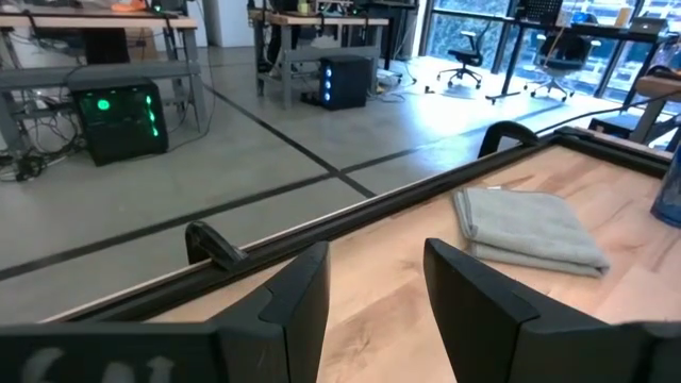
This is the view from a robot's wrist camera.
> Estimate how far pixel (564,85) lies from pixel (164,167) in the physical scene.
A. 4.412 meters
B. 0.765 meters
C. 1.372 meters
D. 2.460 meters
A
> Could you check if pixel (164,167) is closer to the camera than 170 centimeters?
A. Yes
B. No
B
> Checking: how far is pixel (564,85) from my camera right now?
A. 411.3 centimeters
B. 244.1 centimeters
A
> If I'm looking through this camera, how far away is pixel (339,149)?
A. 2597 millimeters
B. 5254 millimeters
A
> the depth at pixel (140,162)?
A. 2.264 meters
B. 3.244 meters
A
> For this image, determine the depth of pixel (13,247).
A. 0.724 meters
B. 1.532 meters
B
